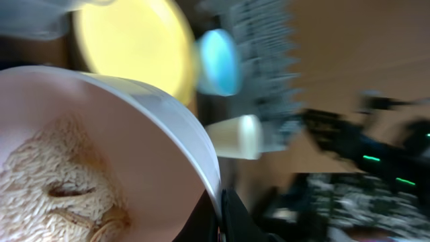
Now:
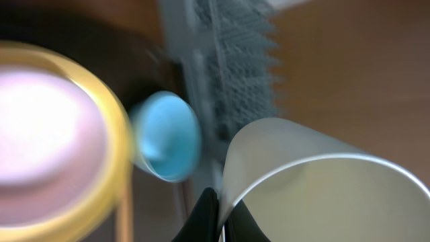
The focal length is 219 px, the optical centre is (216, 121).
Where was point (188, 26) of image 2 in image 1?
out of view
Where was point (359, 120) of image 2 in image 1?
[371, 85]
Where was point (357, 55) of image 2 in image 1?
[365, 26]
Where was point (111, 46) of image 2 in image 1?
out of view
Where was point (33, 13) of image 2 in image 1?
out of view
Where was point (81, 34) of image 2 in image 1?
out of view
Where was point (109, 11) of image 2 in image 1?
out of view
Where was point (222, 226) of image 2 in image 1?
on the gripper
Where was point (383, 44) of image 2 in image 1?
[390, 14]
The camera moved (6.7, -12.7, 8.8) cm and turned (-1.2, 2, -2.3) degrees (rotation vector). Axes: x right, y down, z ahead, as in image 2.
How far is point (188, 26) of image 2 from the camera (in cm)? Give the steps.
In image 1: out of view, so can't triangulate
Depth by eye ≈ 35.5 cm
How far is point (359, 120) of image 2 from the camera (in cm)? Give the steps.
In image 1: (371, 85)
Lens distortion: small
With the camera's turn undone = (371, 85) rotated by (1.2, -2, 2.3) degrees = (362, 87)
Shift in y = 87 − 120 = -33 px
Pixels from centre = 87 − 121 = -34 px
Depth = (focal length × move down − pixels from centre × move ahead) / shift = (219 × (-12.7) − (-34) × 8.8) / (-33) = (-2781.3 − (-299.2)) / (-33) = -2482.1 / (-33) = 75.2 cm
